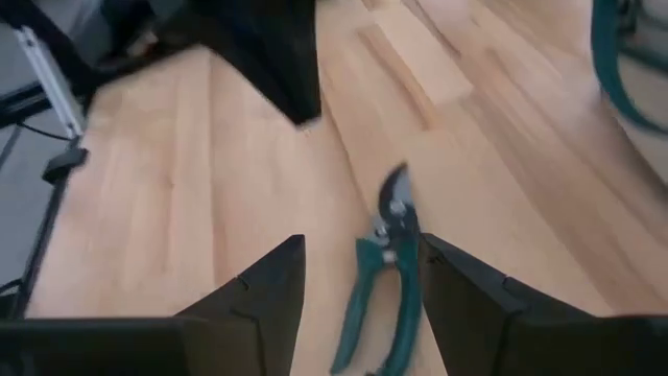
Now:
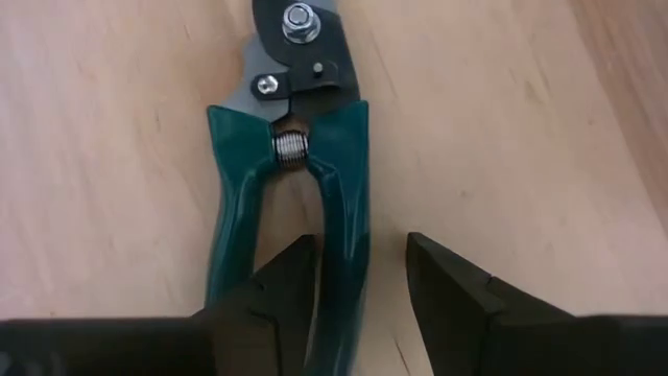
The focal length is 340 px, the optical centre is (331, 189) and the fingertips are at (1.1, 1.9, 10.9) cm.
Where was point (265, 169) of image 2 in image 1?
[376, 267]
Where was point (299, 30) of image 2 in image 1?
[397, 212]
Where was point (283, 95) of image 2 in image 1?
[387, 236]
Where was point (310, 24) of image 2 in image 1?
[402, 210]
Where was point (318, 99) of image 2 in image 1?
[402, 236]
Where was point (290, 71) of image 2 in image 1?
[391, 226]
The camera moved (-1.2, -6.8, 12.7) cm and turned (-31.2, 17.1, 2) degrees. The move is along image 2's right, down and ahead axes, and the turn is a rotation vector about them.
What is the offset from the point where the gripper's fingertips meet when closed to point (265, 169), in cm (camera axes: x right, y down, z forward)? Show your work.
Same point in image 1: (376, 267)
Lens distortion: small
Corrected for the turn = (376, 267) rotated by (31.2, -17.1, -2) degrees = (270, 75)
Disparity in y = 75 - 169 = -94 px
Pixels from centre = 75 - 189 = -114 px
Depth = (focal length * move down - pixels from centre * move ahead) / disparity = (340 * (-6.8) - (-114) * 12.7) / (-94) = (-2312 - (-1447.8)) / (-94) = -864.2 / (-94) = 9.2 cm
Right of the camera = (x - centre x) * depth / focal length = (265 - 331) * 9.2 / 340 = -1.8 cm
Down from the camera = (y - centre y) * depth / focal length = (169 - 189) * 9.2 / 340 = -0.5 cm
Offset = (right, down, depth) - fingertips = (-1.8, -0.5, 9.2) - (1.1, 1.9, 10.9) = (-2.9, -2.4, -1.7) cm
If I closed now, would that point be between the fingertips? no
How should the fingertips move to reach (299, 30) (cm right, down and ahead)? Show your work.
Same point in image 1: (397, 212)
Lens distortion: small, but the point shifts too little to triangulate reliably
Estimated depth: about 10.3 cm
Right of the camera = (x - centre x) * depth / focal length = (299 - 331) * 10.3 / 340 = -1.0 cm
Down from the camera = (y - centre y) * depth / focal length = (30 - 189) * 10.3 / 340 = -4.8 cm
Offset = (right, down, depth) - fingertips = (-1.0, -4.8, 10.3) - (1.1, 1.9, 10.9) = (-2.1, -6.7, -0.6) cm
If I closed now, would that point be between the fingertips? no
